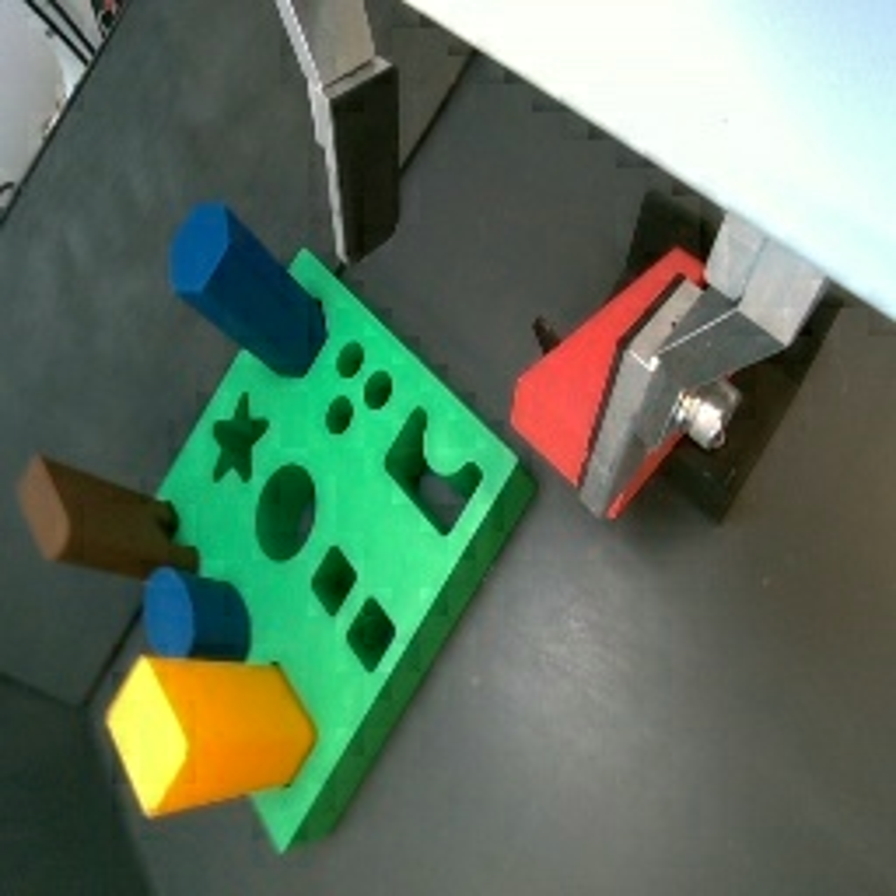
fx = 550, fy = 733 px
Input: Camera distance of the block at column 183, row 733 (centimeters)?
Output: 25.4 centimeters
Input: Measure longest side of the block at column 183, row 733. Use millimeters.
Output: 104 millimeters
